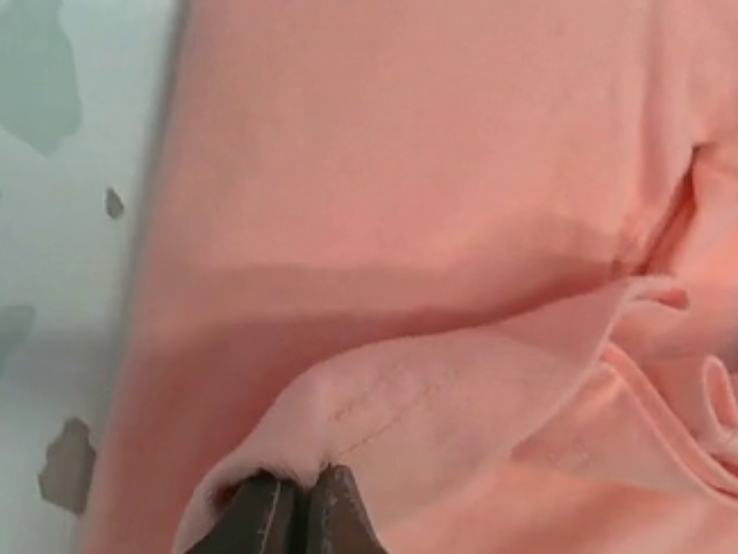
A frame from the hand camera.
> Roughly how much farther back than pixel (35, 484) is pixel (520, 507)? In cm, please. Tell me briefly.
5.0 cm, approximately.
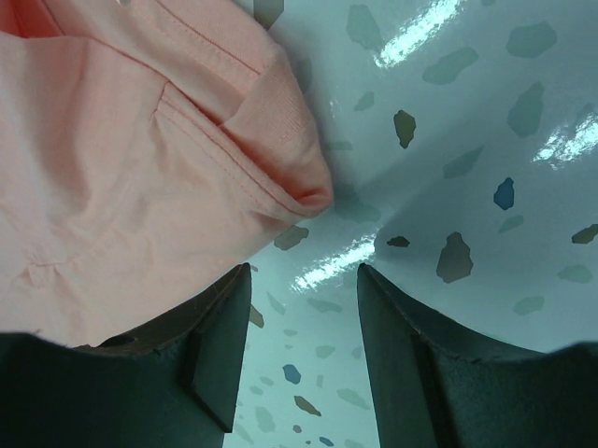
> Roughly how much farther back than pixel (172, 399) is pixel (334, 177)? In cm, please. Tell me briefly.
8.5 cm, approximately.
